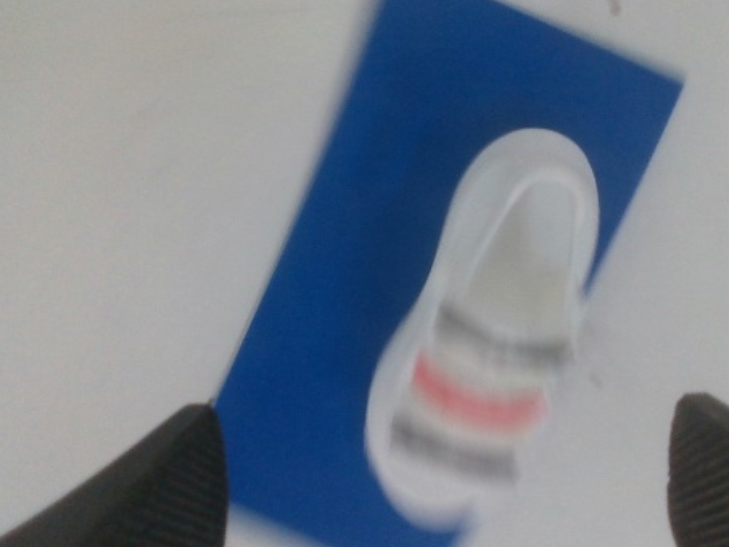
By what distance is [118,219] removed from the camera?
262 millimetres

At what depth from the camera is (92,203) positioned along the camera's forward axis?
0.862 ft

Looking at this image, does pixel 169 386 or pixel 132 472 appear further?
pixel 169 386

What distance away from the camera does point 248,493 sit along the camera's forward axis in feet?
0.871

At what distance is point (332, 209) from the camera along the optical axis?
0.255 m

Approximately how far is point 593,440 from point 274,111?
0.161 metres

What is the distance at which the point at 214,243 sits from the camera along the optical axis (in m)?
0.260

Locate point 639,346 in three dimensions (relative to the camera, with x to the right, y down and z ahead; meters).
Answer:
(0.098, 0.026, 0.252)

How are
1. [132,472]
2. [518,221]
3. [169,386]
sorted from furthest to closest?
1. [169,386]
2. [518,221]
3. [132,472]

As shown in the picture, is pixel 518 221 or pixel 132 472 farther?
pixel 518 221

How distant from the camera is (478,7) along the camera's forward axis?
244mm

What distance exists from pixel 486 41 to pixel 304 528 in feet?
0.599

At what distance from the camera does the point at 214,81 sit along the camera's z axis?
255 millimetres

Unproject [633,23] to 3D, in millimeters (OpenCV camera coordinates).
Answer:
(90, -84, 239)

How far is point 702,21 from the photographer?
23.7 centimetres

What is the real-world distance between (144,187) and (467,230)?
0.113m

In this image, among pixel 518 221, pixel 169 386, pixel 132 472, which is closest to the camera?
pixel 132 472

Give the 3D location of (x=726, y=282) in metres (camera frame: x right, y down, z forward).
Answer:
(0.127, 0.003, 0.247)

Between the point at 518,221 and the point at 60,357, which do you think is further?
the point at 60,357

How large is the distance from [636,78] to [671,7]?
1.01 inches

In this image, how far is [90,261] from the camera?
0.264 m

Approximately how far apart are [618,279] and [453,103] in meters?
0.084
